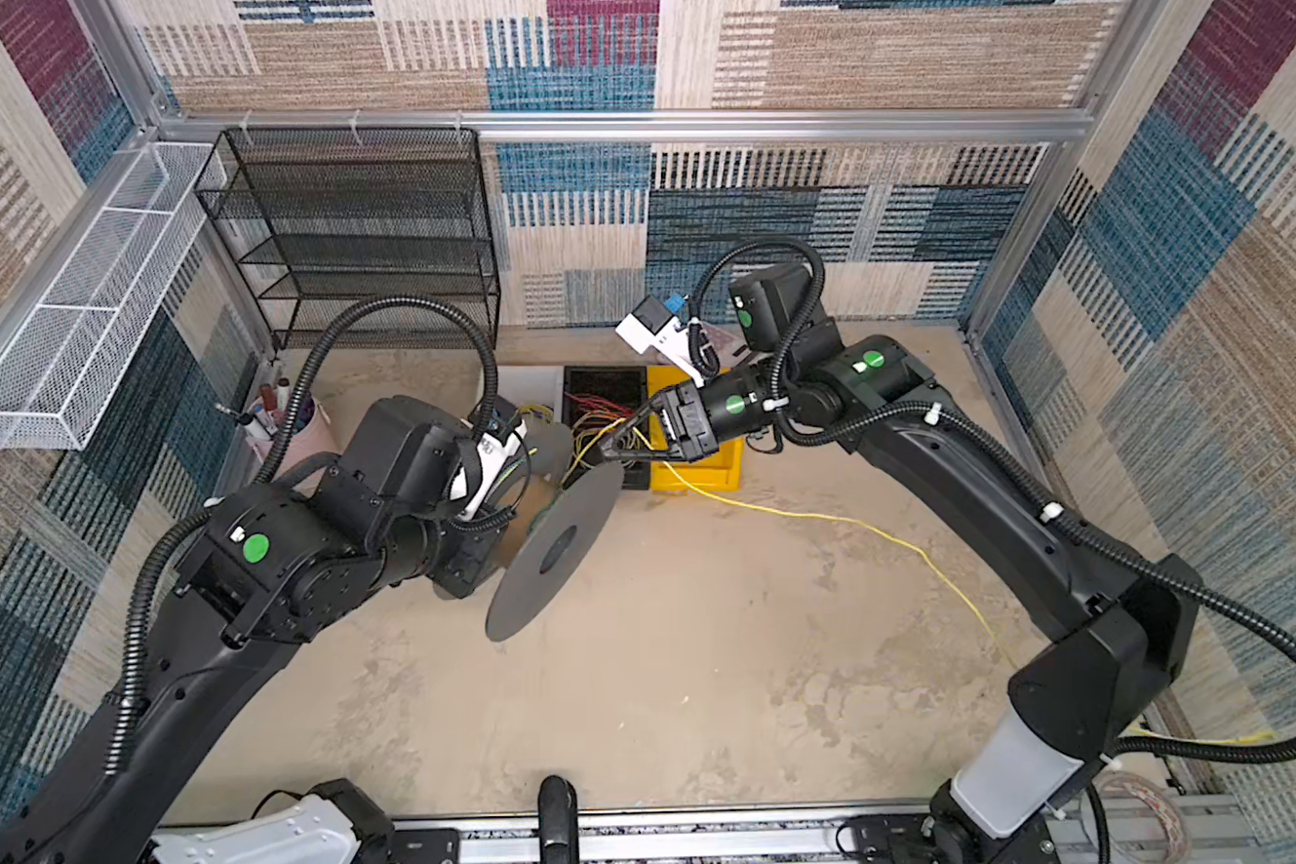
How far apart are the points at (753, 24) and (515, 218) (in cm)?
42.2
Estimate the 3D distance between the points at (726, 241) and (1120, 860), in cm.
88.5
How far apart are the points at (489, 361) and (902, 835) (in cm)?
65.8
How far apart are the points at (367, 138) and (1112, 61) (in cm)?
93.9
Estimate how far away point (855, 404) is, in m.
0.540
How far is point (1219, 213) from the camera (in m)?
0.790
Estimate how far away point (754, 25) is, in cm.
89.7
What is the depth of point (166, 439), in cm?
97.0
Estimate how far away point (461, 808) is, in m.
0.781
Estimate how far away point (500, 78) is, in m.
0.940
